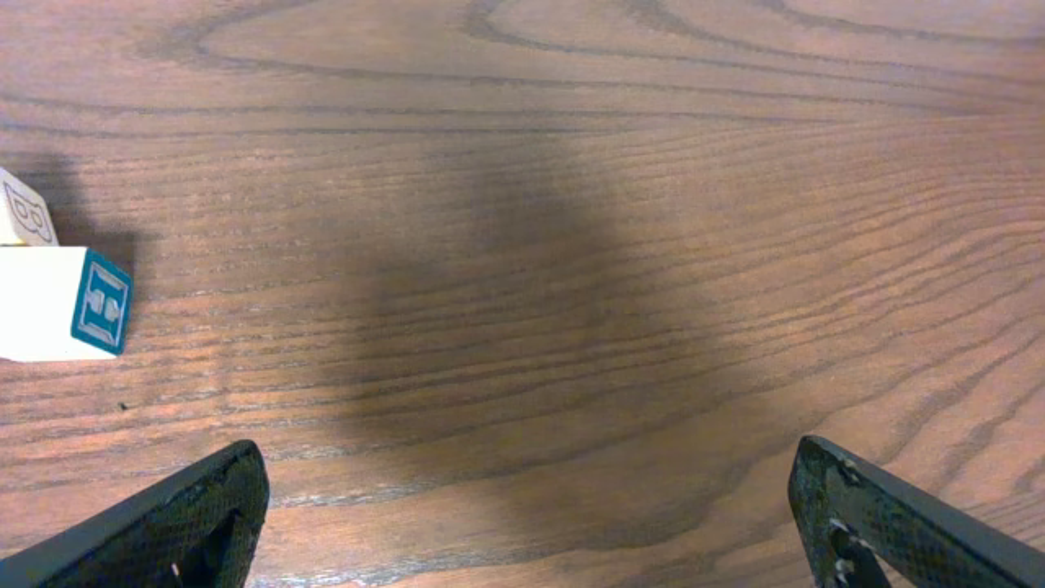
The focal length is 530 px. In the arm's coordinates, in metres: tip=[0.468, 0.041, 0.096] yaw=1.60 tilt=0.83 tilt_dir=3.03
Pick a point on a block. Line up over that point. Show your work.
Block: at (67, 291)
Spot straight below the gripper: (470, 497)
Offset right in the picture ≈ -0.129 m
Offset up in the picture ≈ 0.056 m
Picture right, in the arm's axes = (cos(yaw), sin(yaw)) = (cos(1.60), sin(1.60)) = (-0.029, 1.000)
Picture up, in the arm's axes = (-sin(yaw), cos(yaw)) = (-1.000, -0.029)
Move = offset right * picture right + offset up * picture up = -0.129 * (-0.029, 1.000) + 0.056 * (-1.000, -0.029) = (-0.052, -0.131) m
New position = tip + move = (0.468, 0.041) + (-0.052, -0.131) = (0.416, -0.090) m
Distance to move = sqrt((-0.052)^2 + (-0.131)^2) = 0.141 m
Lined up already (within 0.02 m)? 0.141 >= 0.02, so no
